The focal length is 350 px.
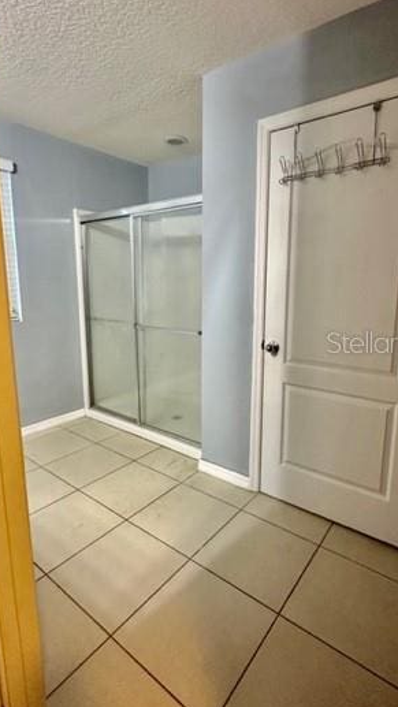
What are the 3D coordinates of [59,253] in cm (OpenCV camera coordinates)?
(-118, -85, 302)

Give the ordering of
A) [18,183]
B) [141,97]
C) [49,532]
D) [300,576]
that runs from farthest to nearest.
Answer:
[18,183]
[141,97]
[49,532]
[300,576]

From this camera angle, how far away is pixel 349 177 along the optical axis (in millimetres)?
1521

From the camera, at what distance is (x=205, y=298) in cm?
215

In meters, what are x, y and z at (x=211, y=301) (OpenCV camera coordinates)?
(0.08, -0.32, 2.13)

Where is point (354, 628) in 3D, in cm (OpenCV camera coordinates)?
(57, 100, 131)

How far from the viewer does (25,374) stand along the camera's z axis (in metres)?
2.93

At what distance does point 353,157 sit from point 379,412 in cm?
114

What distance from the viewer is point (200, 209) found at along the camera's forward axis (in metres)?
2.34

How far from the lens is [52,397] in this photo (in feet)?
10.3

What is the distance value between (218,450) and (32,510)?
110 cm

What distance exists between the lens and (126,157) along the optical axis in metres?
3.33

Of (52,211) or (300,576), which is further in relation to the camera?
(52,211)

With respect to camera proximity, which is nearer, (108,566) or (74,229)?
(108,566)

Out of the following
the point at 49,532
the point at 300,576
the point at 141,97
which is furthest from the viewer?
the point at 141,97

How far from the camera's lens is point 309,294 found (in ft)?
5.66

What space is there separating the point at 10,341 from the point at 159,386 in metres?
2.36

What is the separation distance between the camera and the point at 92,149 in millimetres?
3087

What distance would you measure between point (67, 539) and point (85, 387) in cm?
174

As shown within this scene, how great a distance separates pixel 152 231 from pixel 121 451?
1706 mm

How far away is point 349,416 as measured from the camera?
171cm

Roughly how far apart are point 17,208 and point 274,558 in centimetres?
288
